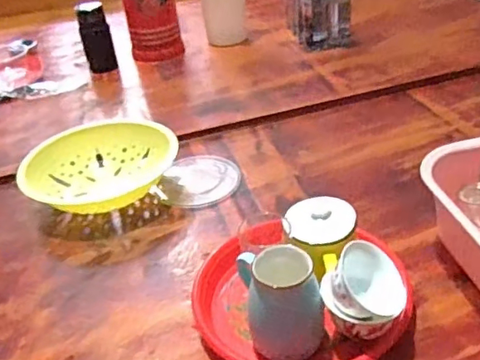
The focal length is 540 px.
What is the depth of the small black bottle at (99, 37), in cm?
128.2
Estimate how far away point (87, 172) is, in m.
0.893
